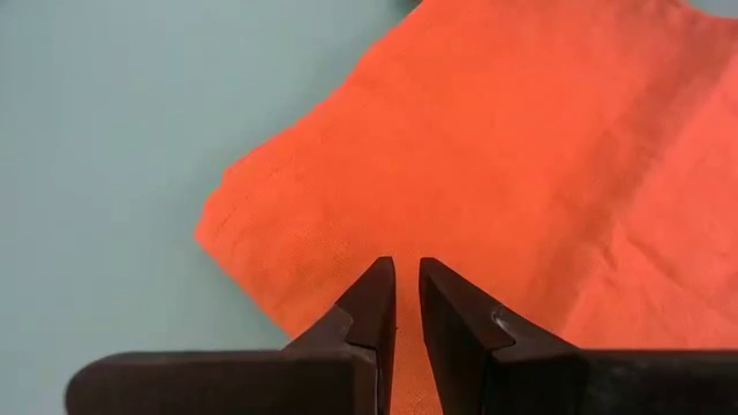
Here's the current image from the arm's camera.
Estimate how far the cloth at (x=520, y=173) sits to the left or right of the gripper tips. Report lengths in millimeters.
right: 49
